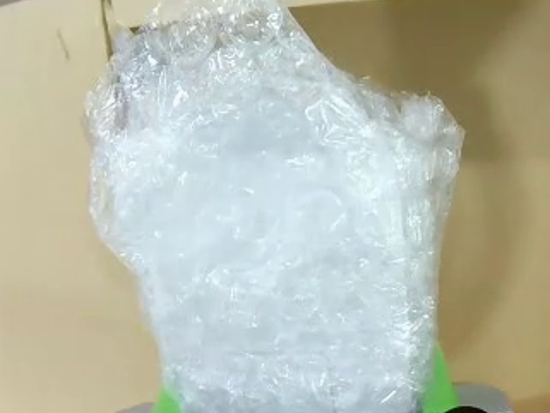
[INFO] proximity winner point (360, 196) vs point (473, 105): Point (360, 196).
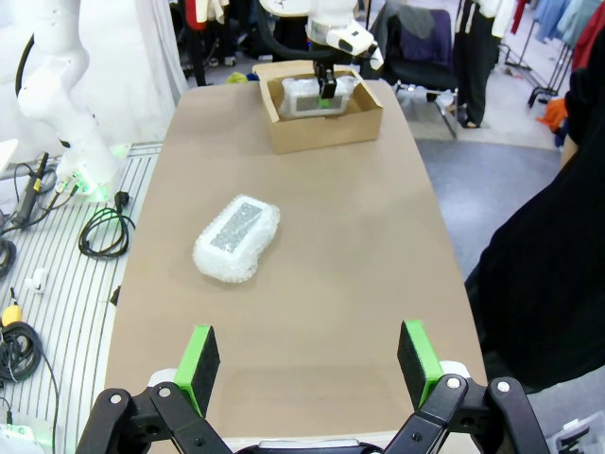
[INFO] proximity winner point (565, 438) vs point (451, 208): Point (565, 438).
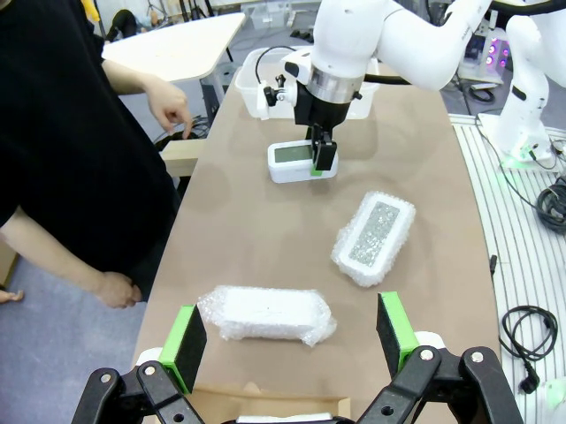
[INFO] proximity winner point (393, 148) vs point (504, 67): Point (393, 148).
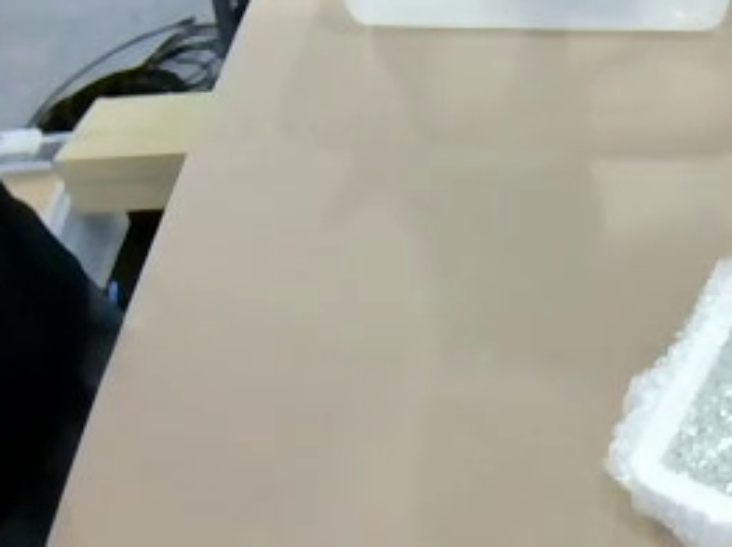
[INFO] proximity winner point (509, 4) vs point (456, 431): Point (456, 431).
